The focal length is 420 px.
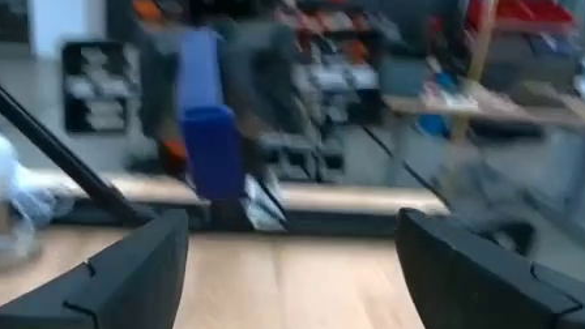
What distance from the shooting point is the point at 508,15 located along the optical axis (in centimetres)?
402.6

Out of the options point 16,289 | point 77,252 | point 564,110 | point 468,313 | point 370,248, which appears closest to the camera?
point 468,313

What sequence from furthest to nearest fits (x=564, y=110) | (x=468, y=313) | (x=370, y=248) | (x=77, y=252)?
(x=564, y=110) > (x=370, y=248) > (x=77, y=252) > (x=468, y=313)

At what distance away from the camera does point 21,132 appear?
0.490m

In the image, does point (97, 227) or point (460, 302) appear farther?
point (97, 227)

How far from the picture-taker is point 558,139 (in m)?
3.020

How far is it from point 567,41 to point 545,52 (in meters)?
1.830

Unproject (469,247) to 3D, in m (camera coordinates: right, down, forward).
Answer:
(0.033, 0.016, 0.084)

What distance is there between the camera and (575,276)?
7.620 feet

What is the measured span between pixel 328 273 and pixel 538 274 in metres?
0.472

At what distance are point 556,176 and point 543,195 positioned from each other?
0.564 ft

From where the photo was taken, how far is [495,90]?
2.768 m

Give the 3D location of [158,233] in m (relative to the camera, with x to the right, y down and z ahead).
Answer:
(-0.028, 0.014, 0.086)

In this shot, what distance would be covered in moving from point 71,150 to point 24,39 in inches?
198.35

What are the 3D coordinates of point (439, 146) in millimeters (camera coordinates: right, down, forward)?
(1332, -165, 4010)

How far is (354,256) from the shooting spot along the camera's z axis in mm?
575

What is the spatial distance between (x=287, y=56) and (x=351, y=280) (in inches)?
14.35

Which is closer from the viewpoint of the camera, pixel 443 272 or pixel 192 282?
pixel 443 272

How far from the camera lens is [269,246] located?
571 mm

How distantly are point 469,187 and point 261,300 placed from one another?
3.133 m

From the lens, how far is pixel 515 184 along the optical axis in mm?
3264

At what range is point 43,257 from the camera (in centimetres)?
47.6

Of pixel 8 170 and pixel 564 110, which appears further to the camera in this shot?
pixel 564 110
